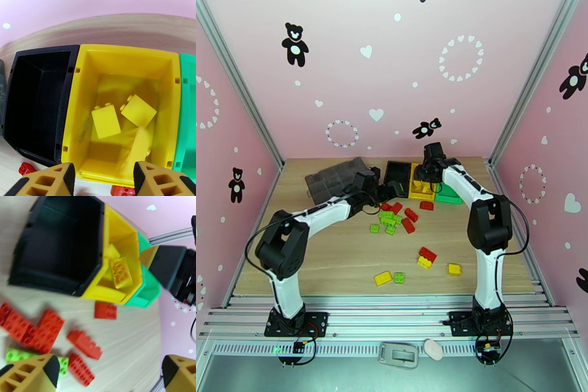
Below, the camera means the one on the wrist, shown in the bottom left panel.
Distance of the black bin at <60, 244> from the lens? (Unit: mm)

232 mm

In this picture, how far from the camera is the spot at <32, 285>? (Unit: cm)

16 cm

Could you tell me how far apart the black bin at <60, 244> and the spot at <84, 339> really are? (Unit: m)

0.17 m

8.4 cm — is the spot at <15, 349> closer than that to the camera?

no

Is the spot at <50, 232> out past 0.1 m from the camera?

yes

